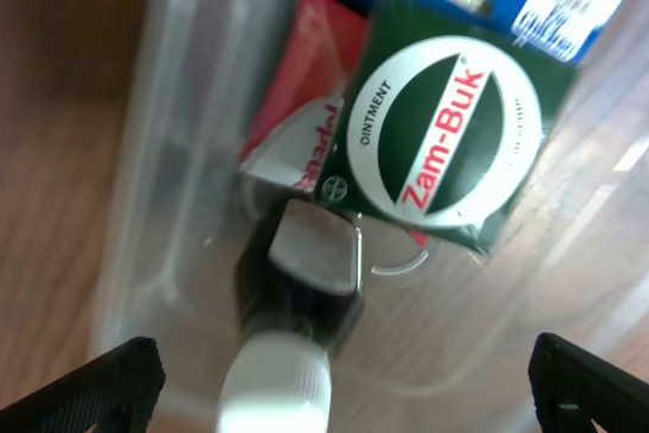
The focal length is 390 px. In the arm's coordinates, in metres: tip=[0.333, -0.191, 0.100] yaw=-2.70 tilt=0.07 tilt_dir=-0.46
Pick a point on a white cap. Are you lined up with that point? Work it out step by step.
White cap: at (275, 375)
Where the gripper would land: (337, 269)
Gap right in the image: about -0.014 m
Gap up in the image: about -0.009 m
Image right, in the arm's axes = (cos(yaw), sin(yaw)) = (cos(-2.70), sin(-2.70)) = (-0.904, -0.427)
Image up, in the arm's axes = (-sin(yaw), cos(yaw)) = (0.427, -0.904)
Move = gap right * image right + gap up * image up = -0.014 * (-0.904, -0.427) + (-0.009) * (0.427, -0.904) = (0.009, 0.014) m
Target = tip + move = (0.333, -0.191) + (0.009, 0.014) = (0.342, -0.177) m
Distance to move = sqrt(0.009^2 + 0.014^2) = 0.017 m
Lined up (within 0.02 m)? 0.017 < 0.02, so yes
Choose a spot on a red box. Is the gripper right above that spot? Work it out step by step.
Red box: at (297, 137)
Where the gripper would land: (337, 269)
Gap right in the image: about -0.016 m
Gap up in the image: about 0.039 m
Image right, in the arm's axes = (cos(yaw), sin(yaw)) = (cos(-2.70), sin(-2.70)) = (-0.904, -0.427)
Image up, in the arm's axes = (-sin(yaw), cos(yaw)) = (0.427, -0.904)
Move = gap right * image right + gap up * image up = -0.016 * (-0.904, -0.427) + 0.039 * (0.427, -0.904) = (0.031, -0.028) m
Target = tip + move = (0.333, -0.191) + (0.031, -0.028) = (0.364, -0.219) m
Distance to move = sqrt(0.031^2 + (-0.028)^2) = 0.042 m
Lined up (within 0.02 m)? 0.042 >= 0.02, so no
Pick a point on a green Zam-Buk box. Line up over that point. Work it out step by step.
Green Zam-Buk box: at (447, 132)
Where the gripper would land: (337, 269)
Gap right in the image: about 0.031 m
Gap up in the image: about 0.046 m
Image right, in the arm's axes = (cos(yaw), sin(yaw)) = (cos(-2.70), sin(-2.70)) = (-0.904, -0.427)
Image up, in the arm's axes = (-sin(yaw), cos(yaw)) = (0.427, -0.904)
Move = gap right * image right + gap up * image up = 0.031 * (-0.904, -0.427) + 0.046 * (0.427, -0.904) = (-0.008, -0.055) m
Target = tip + move = (0.333, -0.191) + (-0.008, -0.055) = (0.325, -0.246) m
Distance to move = sqrt((-0.008)^2 + (-0.055)^2) = 0.056 m
Lined up to begin with (within 0.02 m)? 0.056 >= 0.02, so no
